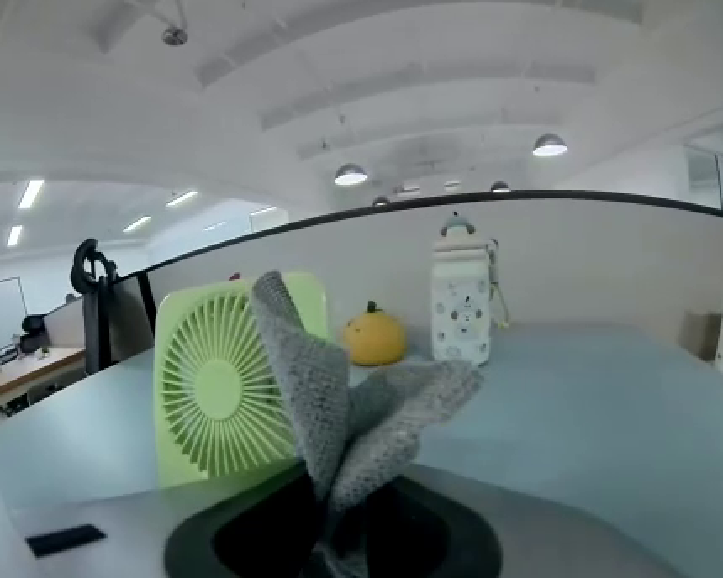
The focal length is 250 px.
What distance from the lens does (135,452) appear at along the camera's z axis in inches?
6.69

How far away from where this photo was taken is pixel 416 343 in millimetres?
420

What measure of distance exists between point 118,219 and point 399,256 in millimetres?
6536

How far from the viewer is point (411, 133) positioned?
4.668 m

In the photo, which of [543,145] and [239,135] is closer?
[543,145]

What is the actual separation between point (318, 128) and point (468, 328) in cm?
504.6

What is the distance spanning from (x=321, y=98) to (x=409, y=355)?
454.1 centimetres

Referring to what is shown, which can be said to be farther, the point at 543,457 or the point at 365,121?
the point at 365,121

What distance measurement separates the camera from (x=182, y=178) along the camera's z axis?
2.471 meters

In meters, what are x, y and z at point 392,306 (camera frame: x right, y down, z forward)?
(0.063, 0.035, 0.506)

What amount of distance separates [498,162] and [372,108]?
303.5cm

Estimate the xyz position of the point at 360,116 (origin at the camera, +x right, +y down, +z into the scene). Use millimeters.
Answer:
(21, -3044, 4127)

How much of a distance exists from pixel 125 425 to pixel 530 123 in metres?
6.481

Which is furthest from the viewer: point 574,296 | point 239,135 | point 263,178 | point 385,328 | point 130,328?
point 263,178

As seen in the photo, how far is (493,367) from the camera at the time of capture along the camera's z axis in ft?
0.983

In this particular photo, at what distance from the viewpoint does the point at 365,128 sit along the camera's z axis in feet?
14.691

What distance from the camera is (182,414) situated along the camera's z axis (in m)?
0.125

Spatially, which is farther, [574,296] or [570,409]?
[574,296]

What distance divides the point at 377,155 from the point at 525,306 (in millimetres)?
5788

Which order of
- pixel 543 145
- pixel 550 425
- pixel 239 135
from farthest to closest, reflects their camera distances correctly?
pixel 239 135 → pixel 543 145 → pixel 550 425

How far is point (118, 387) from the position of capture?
34.1cm

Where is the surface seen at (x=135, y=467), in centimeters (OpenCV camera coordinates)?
(-21.5, 16.3, 14.9)

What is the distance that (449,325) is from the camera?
0.988 feet
